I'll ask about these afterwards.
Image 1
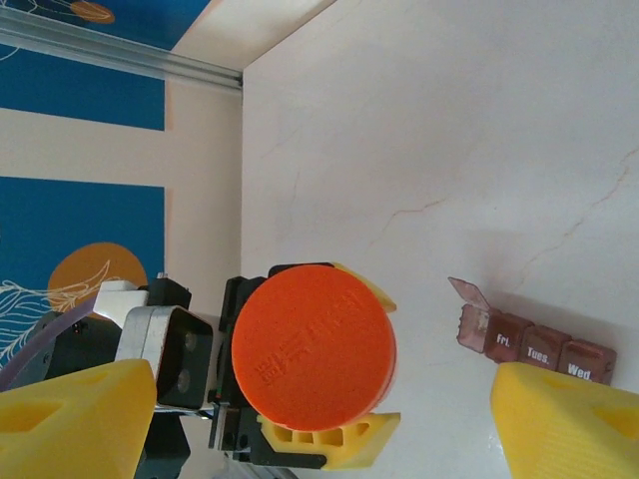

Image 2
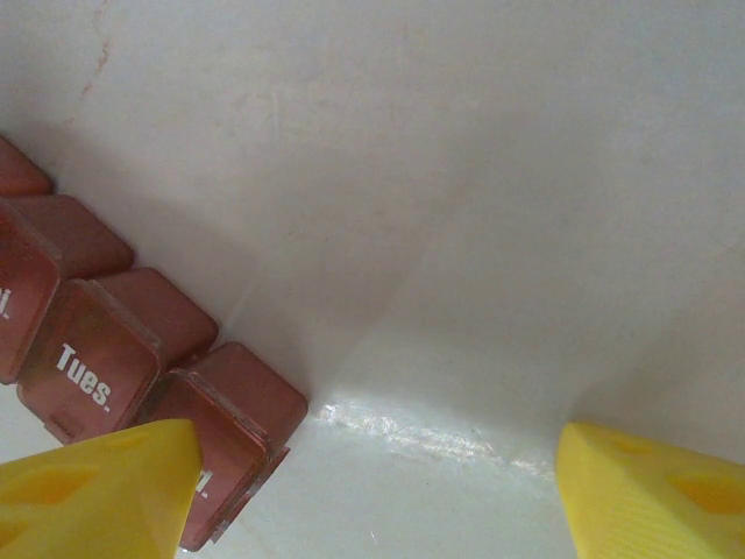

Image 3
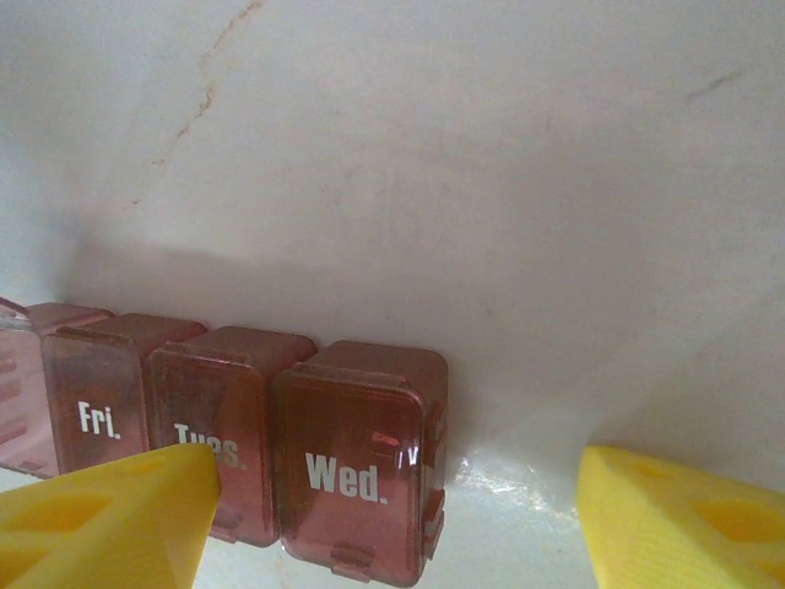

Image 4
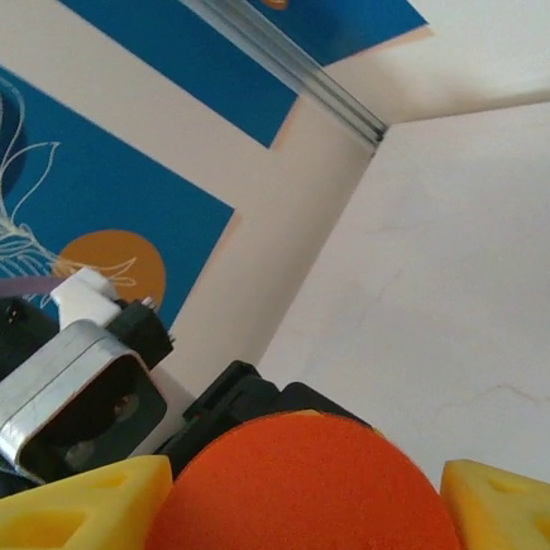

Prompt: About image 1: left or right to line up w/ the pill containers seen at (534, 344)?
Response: right

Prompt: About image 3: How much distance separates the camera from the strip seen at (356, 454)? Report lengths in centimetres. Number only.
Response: 8.0

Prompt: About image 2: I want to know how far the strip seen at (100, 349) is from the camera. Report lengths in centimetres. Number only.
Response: 9.4

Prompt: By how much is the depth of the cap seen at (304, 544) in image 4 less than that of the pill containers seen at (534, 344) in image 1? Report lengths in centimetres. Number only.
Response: 22.8

